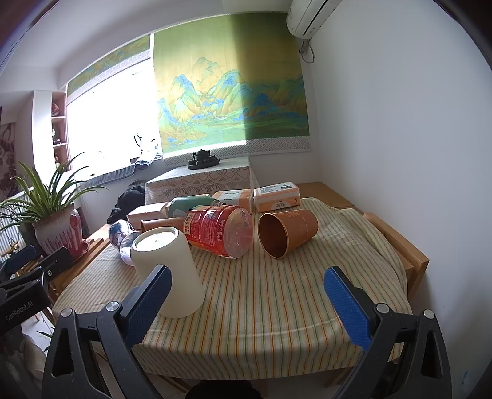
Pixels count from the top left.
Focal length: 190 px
Order the orange cup at (289, 225) and the plain white cup at (161, 245) by distance to the camera: which is closest? The plain white cup.
Planning a pinch grasp: is the orange cup at (289, 225) narrower than the 1 inch finger gap? No.
